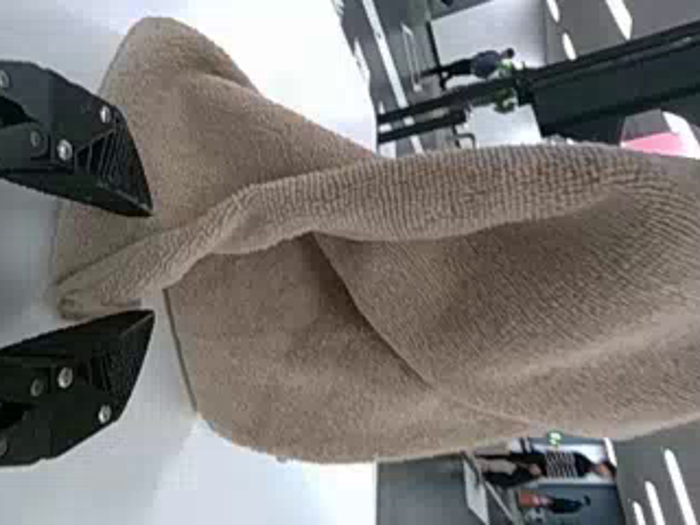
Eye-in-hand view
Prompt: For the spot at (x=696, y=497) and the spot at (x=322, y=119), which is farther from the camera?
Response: The spot at (x=696, y=497).

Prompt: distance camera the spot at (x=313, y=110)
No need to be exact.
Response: About 0.55 m.

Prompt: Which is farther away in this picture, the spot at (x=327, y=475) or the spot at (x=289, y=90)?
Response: The spot at (x=289, y=90).

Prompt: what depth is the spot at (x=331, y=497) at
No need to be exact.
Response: About 0.42 m.

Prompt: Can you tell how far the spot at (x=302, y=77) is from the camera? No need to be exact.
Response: About 0.53 m.

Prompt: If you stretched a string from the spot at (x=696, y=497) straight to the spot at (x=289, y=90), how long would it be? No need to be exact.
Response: About 8.23 m.

